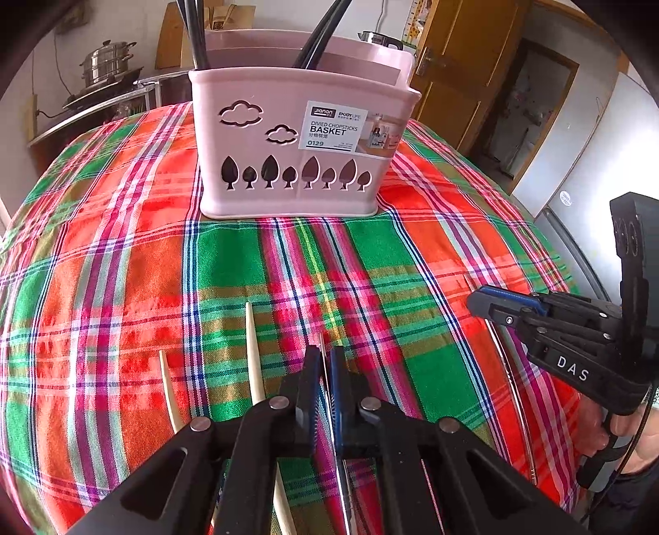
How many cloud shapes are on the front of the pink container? two
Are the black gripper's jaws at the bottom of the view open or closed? nearly closed
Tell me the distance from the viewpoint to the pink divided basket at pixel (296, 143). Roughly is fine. 0.14 metres
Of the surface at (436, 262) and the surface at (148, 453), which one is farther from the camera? the surface at (436, 262)
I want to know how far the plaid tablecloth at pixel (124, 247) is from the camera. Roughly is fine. 0.14 metres
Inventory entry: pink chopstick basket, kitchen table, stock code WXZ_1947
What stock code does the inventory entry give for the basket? WXZ_1947
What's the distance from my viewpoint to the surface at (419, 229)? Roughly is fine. 0.21 metres
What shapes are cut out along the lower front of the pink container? A row of leaf or tree-like shapes is cut out along it.
